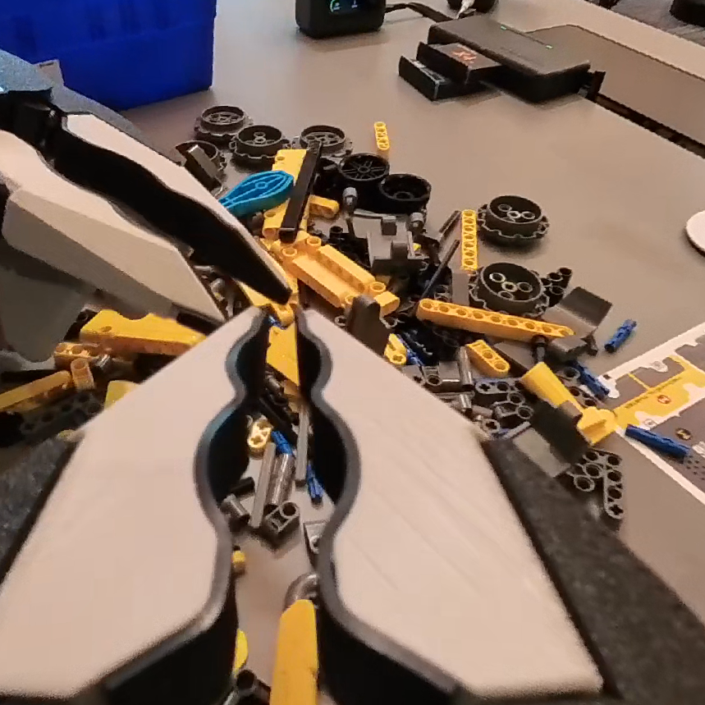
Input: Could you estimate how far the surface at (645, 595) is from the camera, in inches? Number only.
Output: 3.0
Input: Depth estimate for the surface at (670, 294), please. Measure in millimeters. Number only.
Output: 361
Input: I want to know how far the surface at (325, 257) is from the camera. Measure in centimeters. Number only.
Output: 33.8
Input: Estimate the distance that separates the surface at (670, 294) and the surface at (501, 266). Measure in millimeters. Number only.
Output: 93
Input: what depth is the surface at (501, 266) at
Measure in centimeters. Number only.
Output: 34.3
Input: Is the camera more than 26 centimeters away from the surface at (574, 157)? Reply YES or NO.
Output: YES
